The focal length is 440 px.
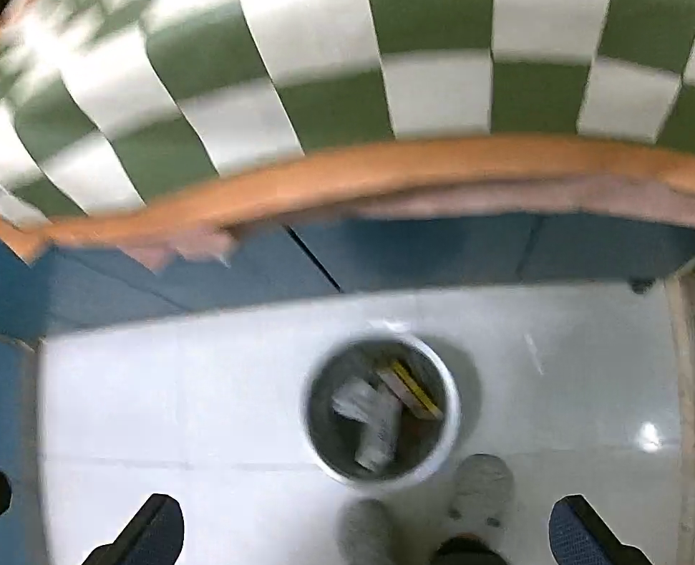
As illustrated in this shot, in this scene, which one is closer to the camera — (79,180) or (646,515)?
(79,180)

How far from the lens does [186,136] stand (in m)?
0.35

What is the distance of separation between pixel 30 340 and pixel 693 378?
1847 mm

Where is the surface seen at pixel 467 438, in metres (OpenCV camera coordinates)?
(0.246, 0.314, 0.844)

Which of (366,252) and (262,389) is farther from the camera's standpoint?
(262,389)

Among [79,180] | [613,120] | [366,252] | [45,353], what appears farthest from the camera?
[45,353]

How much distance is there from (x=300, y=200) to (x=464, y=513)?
0.69 metres

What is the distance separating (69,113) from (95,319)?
0.81 metres

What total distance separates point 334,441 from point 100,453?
772 mm

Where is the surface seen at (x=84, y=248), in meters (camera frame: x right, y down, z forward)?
(-0.374, -0.066, 0.557)

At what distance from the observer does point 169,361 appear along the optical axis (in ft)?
3.51

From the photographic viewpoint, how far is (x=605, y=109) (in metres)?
0.30

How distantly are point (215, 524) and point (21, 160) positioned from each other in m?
0.91

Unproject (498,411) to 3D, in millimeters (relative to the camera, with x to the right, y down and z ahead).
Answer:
(312, 258, 848)

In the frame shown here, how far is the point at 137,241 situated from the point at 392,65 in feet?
1.02

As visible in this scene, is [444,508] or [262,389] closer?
[444,508]

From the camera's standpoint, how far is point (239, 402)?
990 millimetres

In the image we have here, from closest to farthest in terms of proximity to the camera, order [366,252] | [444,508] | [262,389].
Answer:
1. [366,252]
2. [444,508]
3. [262,389]

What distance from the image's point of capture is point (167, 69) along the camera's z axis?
0.29 meters

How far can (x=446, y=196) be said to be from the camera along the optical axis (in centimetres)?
42.3

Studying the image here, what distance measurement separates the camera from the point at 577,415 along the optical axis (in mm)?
808

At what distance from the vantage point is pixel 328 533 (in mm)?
845

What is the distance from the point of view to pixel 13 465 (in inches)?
38.59
